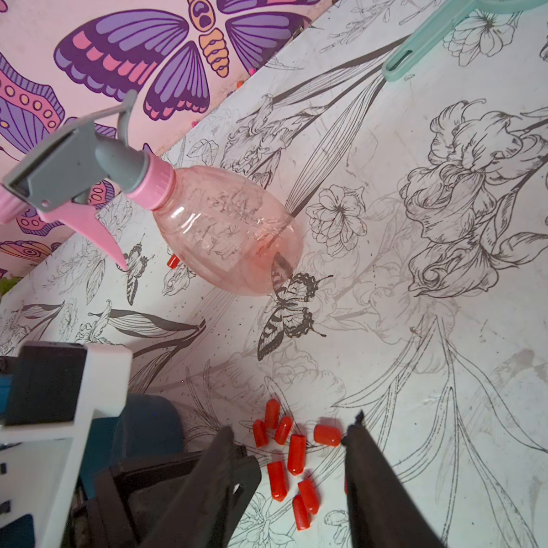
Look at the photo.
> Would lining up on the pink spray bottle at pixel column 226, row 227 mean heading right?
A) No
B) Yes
A
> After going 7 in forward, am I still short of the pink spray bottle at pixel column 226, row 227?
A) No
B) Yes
A
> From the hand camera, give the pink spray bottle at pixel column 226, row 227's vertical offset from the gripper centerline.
up 0.7 in
